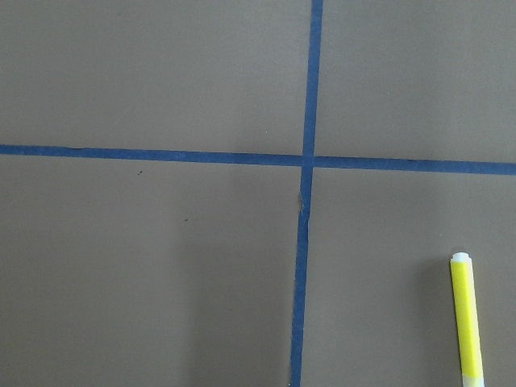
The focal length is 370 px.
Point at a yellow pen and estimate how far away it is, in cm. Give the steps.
Location: (467, 318)
Edge pixels: (455, 321), (477, 318)
Apparent span = sqrt((477 - 455)^2 + (321 - 318)^2) = 22 px
Actual span ≈ 1.7 cm
Depth = focal length * actual span / apparent span = 370 * 1.7 / 22 = 28.6 cm
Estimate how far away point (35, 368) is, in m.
0.365
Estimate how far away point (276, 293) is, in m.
0.336
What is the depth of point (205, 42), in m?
0.360
